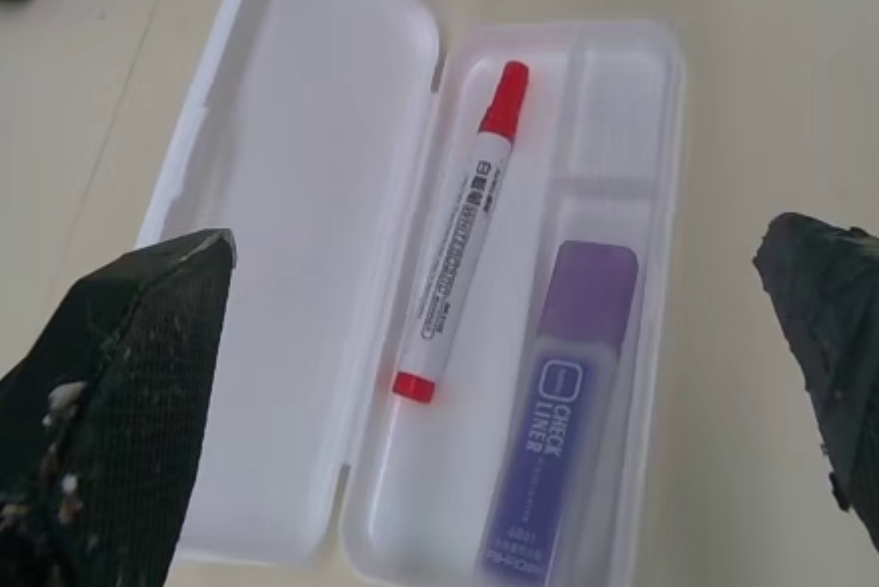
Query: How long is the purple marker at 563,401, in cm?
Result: roughly 10.6 cm
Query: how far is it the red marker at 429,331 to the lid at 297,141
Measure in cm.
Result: roughly 7.6 cm
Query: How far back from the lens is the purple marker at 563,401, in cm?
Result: roughly 24.9 cm
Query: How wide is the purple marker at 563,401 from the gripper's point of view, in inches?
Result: roughly 1.1 in
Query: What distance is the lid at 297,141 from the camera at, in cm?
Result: roughly 25.8 cm
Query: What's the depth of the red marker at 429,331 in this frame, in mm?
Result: roughly 268 mm
